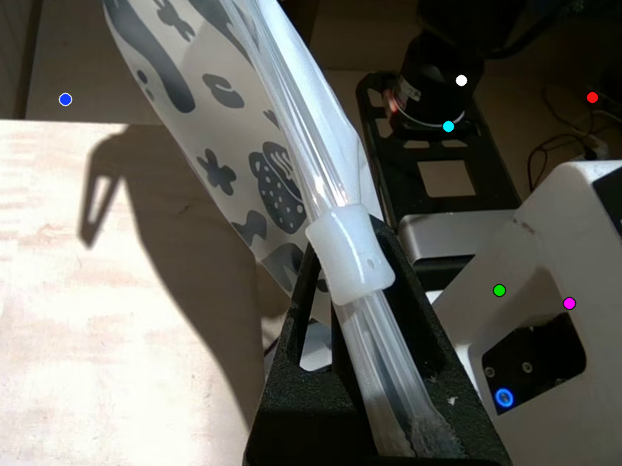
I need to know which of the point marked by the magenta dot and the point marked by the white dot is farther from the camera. the point marked by the white dot
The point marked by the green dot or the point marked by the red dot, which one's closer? the point marked by the green dot
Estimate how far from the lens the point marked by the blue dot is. 1294mm
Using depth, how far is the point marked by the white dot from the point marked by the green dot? 275mm
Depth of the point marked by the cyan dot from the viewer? 556mm
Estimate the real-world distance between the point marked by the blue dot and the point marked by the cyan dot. 1121mm
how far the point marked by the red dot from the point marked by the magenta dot 1829mm
